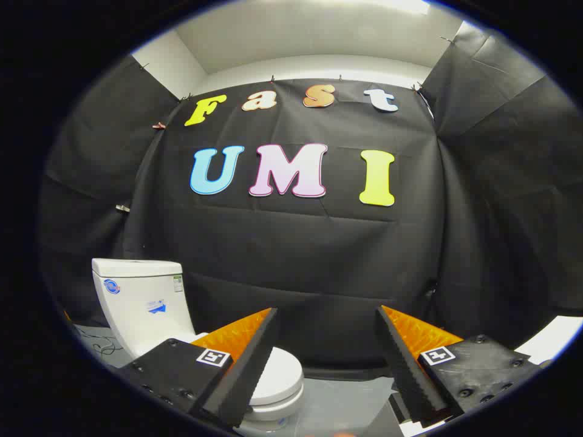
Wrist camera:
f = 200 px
less depth (the surface at (384, 153) vs the surface at (356, 294)) - The surface at (356, 294).
distant one of the surface at (190, 118), the surface at (422, 207) - The surface at (190, 118).
est. distance the surface at (190, 118) to the surface at (183, 324) - 163.0 centimetres.
depth reading for the surface at (183, 324) - 51.6 centimetres.
depth at the surface at (368, 105) - 96.4 centimetres.
the surface at (398, 261) distance from lens - 69.2 centimetres.
the surface at (422, 207) → the surface at (398, 261) length - 29.4 centimetres.
